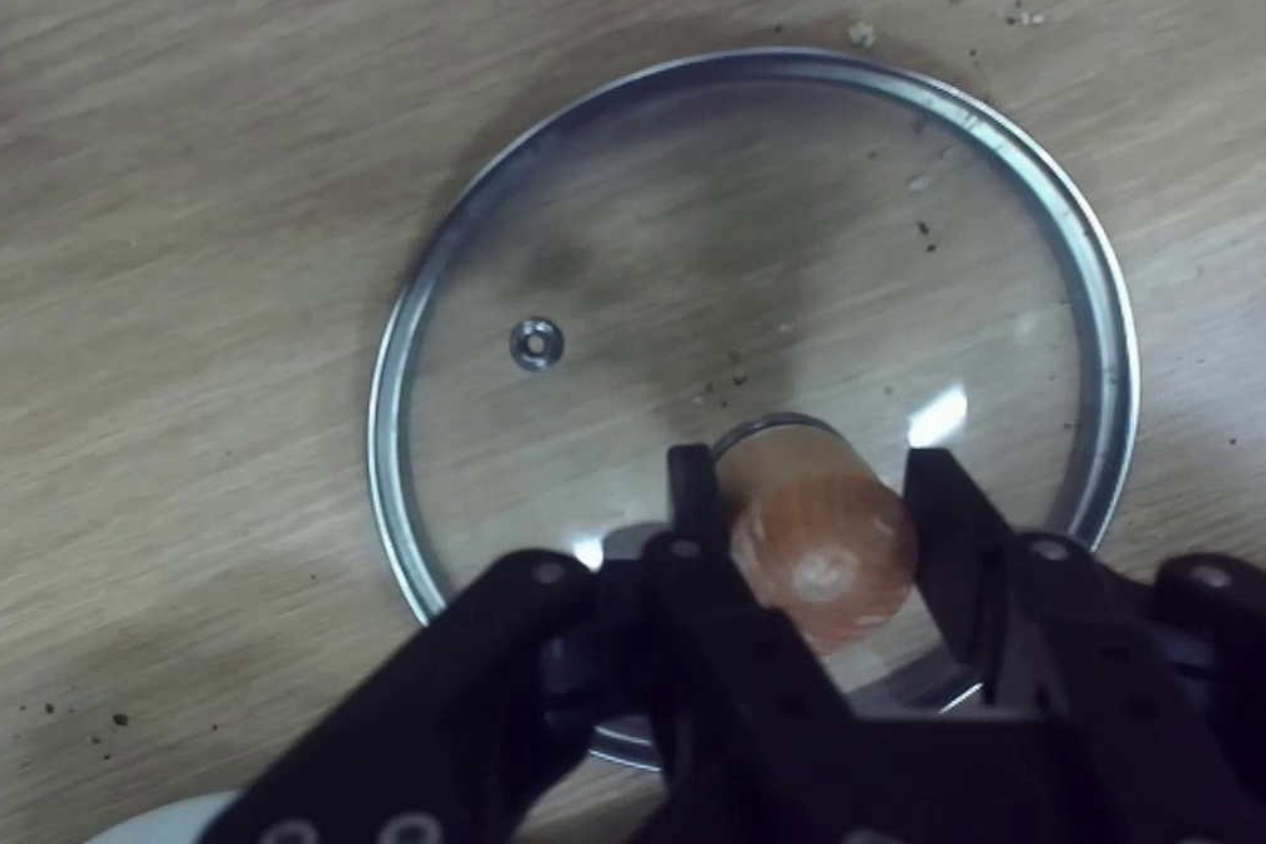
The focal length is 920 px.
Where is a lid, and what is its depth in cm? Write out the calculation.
Location: (777, 235)
Opposite edges: (379, 358), (1119, 275)
Span in the image = sqrt((1119 - 379)**2 + (358 - 275)**2) = 745 px
Physical span ~ 15.9 cm
Depth = focal length * physical span / span in the image = 920 * 15.9 / 745 = 19.6 cm
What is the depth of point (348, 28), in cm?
17.1
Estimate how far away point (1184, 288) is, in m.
0.206
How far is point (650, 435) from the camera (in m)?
0.205
